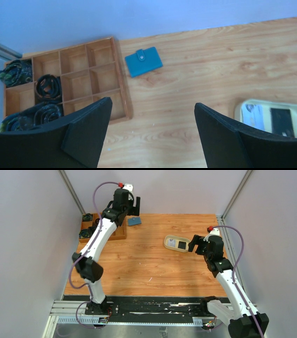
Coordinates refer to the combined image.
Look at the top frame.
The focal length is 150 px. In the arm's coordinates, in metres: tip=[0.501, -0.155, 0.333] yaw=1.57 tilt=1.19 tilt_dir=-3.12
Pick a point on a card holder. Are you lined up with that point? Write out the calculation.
Card holder: pixel (144, 62)
Spot straight below the gripper: (156, 124)
Error right in the picture ≈ -0.038 m
Error up in the picture ≈ 0.188 m
Picture right, in the arm's axes = (cos(yaw), sin(yaw)) = (cos(1.57), sin(1.57)) = (0.001, 1.000)
Picture up, in the arm's axes = (-sin(yaw), cos(yaw)) = (-1.000, 0.001)
Move = error right * picture right + error up * picture up = -0.038 * (0.001, 1.000) + 0.188 * (-1.000, 0.001) = (-0.188, -0.038) m
New position = tip + move = (0.501, -0.155) + (-0.188, -0.038) = (0.313, -0.193) m
Length of the move = sqrt((-0.188)^2 + (-0.038)^2) = 0.192 m
Lined up (within 0.02 m)? 0.192 >= 0.02, so no
